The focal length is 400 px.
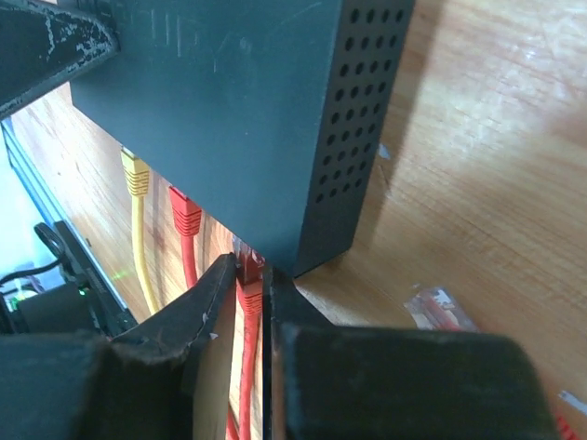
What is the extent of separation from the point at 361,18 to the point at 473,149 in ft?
0.119

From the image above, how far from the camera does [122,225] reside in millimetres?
266

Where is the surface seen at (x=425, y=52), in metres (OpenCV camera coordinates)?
(0.028, -0.036, 0.089)

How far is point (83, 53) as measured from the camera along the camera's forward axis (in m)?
0.130

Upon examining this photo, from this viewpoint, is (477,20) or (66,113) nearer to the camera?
(477,20)

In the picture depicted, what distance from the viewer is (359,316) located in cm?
12.9

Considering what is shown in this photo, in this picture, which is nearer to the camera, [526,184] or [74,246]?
[526,184]

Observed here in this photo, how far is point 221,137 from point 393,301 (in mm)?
67

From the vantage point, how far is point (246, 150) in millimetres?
102

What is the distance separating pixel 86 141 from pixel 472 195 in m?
0.263

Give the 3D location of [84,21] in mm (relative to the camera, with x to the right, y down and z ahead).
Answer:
(-70, -67, 128)

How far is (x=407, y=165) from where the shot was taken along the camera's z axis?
0.100 metres

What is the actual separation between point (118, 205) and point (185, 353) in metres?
0.213

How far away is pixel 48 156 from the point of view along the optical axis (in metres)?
0.361

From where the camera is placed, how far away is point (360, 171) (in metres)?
0.104

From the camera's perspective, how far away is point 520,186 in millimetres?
84

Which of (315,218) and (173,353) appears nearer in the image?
(173,353)

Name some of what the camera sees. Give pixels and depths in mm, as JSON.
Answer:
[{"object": "yellow plug", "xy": [136, 173], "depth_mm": 184}, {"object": "red plug", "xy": [249, 286], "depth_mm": 150}]
